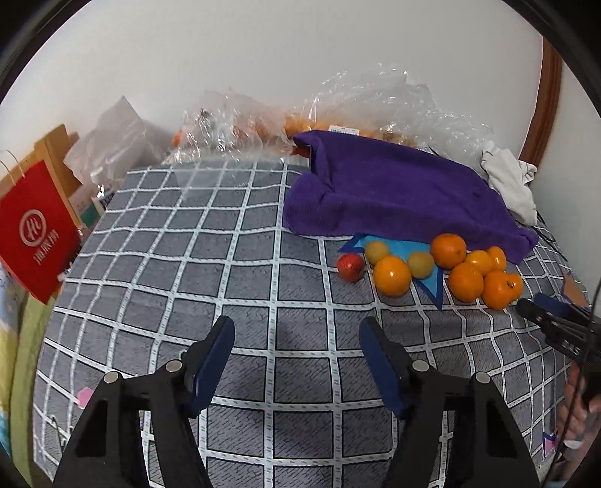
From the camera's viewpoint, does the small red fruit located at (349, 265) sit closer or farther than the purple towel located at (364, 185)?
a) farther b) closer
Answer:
b
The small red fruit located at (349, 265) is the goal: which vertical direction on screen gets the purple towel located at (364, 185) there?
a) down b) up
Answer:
a
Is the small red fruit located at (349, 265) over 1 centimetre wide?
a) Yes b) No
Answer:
a
